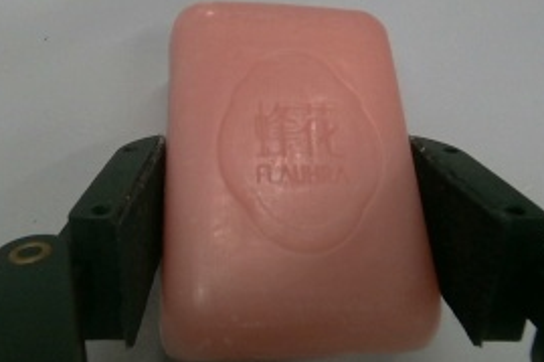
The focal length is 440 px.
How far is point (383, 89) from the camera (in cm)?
8.9
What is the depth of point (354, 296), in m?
0.074
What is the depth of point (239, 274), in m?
0.073
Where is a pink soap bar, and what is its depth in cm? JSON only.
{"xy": [300, 274], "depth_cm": 7.4}
